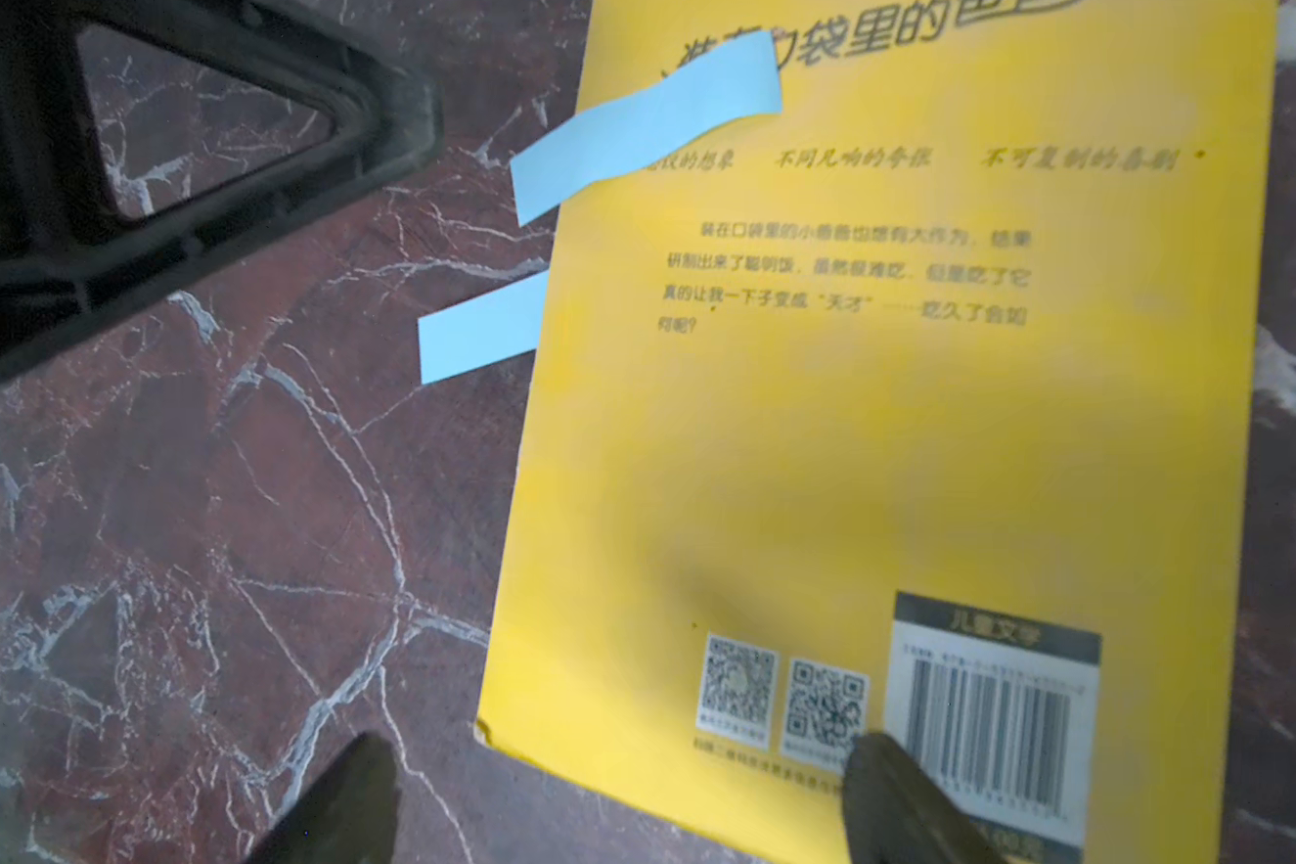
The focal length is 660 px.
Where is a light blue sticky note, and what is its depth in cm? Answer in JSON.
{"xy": [727, 84], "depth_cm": 15.6}
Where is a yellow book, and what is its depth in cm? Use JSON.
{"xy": [883, 438], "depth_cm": 13.3}
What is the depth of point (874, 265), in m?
0.138
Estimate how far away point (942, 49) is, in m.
0.139
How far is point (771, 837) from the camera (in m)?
0.131
